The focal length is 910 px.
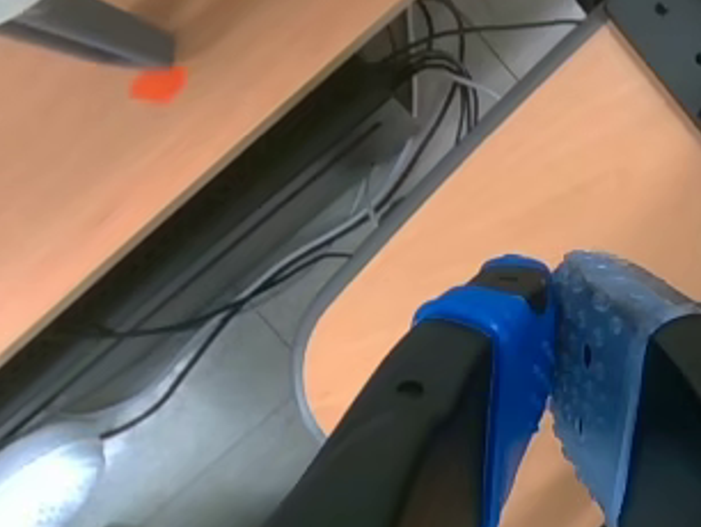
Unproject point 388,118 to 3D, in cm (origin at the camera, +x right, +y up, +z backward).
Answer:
(3.1, 11.2, -69.8)

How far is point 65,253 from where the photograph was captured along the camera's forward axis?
47.3 centimetres

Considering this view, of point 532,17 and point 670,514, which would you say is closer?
point 670,514

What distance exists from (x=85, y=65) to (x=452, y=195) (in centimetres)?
19.2

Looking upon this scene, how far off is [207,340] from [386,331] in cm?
78.5

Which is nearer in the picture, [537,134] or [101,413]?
[537,134]

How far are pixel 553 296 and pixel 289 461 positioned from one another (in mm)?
1110

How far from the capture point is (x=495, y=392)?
107 mm

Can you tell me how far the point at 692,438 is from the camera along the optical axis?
0.297ft

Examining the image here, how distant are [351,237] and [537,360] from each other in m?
1.004

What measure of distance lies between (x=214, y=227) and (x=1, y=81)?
0.628 feet

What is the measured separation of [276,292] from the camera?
3.878ft

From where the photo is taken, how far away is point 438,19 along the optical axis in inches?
41.98

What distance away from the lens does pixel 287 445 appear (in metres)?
1.200

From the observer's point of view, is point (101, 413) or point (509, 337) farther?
point (101, 413)

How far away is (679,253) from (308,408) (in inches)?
7.75

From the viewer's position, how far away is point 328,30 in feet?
1.456

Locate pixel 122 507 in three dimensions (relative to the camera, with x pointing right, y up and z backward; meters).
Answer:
(-0.297, -0.324, -1.240)

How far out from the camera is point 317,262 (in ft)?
3.807

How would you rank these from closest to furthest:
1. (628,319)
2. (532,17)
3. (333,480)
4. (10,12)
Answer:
(333,480)
(628,319)
(10,12)
(532,17)

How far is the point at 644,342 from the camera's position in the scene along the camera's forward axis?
0.330 ft

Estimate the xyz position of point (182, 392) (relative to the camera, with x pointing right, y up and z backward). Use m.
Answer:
(-0.215, -0.169, -1.211)

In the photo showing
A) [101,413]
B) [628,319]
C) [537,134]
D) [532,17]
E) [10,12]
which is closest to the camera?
[628,319]
